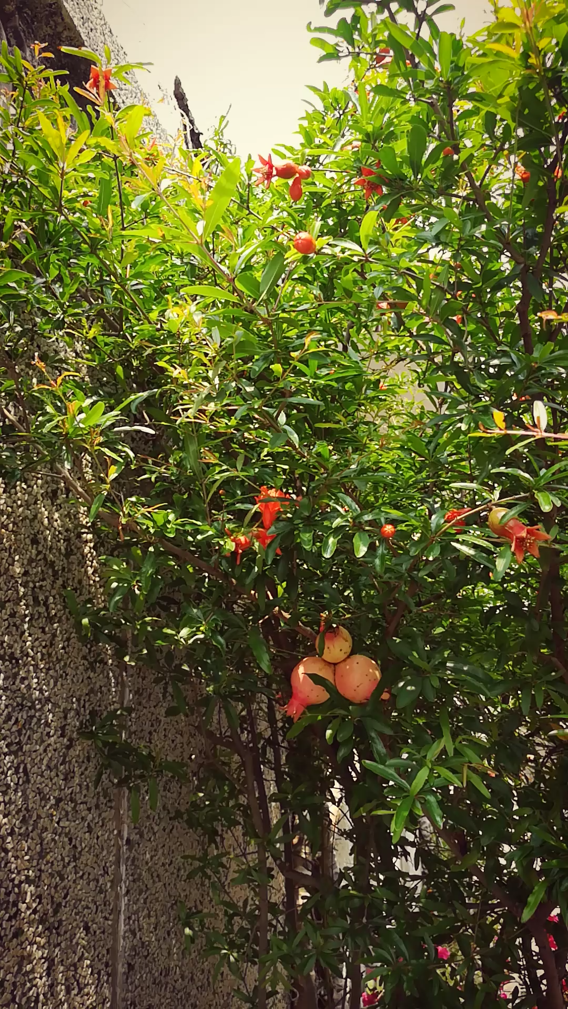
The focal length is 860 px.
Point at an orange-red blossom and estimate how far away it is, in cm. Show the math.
Location: (516, 534)
Opposite edges: (489, 515), (539, 554)
Apparent span = √((539 - 489)² + (554 - 515)²) = 63 px
Actual span ≈ 5.6 cm
Distance = focal length · actual span / apparent span = 860 · 5.6 / 63 = 76.4 cm
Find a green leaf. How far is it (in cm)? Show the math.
Location: (221, 196)
Opposite edges: (203, 239), (237, 157)
Apparent span = √((237 - 203)² + (239 - 157)²) = 89 px
Actual span ≈ 7.3 cm
Distance = focal length · actual span / apparent span = 860 · 7.3 / 89 = 70.5 cm
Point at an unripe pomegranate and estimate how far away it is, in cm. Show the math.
Location: (307, 685)
Opposite edges: (292, 718), (321, 659)
Apparent span = √((321 - 292)² + (718 - 659)²) = 66 px
Actual span ≈ 7.0 cm
Distance = focal length · actual span / apparent span = 860 · 7.0 / 66 = 91.2 cm
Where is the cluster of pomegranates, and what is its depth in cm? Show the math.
Location: (334, 671)
Opposite edges: (286, 706), (366, 656)
Apparent span = √((366 - 286)² + (706 - 656)²) = 94 px
Actual span ≈ 10.2 cm
Distance = focal length · actual span / apparent span = 860 · 10.2 / 94 = 93.3 cm
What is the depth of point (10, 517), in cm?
98.5
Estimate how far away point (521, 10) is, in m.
0.731
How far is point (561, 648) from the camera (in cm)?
87.3
